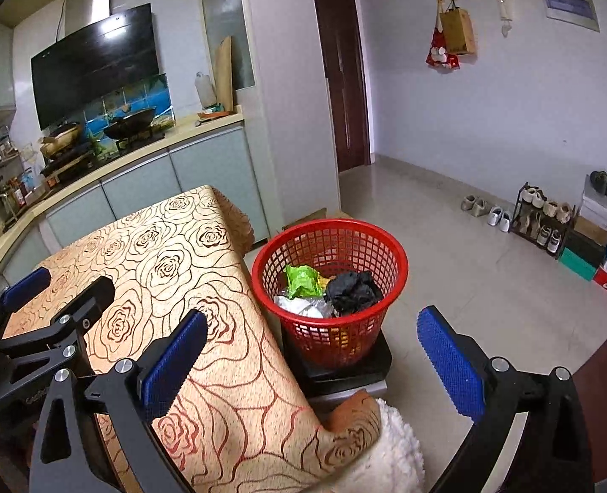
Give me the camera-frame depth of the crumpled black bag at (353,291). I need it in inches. ~12.7 inches
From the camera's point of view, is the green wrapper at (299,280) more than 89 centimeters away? no
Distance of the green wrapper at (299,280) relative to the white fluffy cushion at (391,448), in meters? ~0.263 meters
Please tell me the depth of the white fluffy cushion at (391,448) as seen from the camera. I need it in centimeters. ~18.2 centimeters
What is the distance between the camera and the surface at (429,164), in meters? ~1.914 meters
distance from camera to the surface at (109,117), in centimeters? ~113.3 centimeters
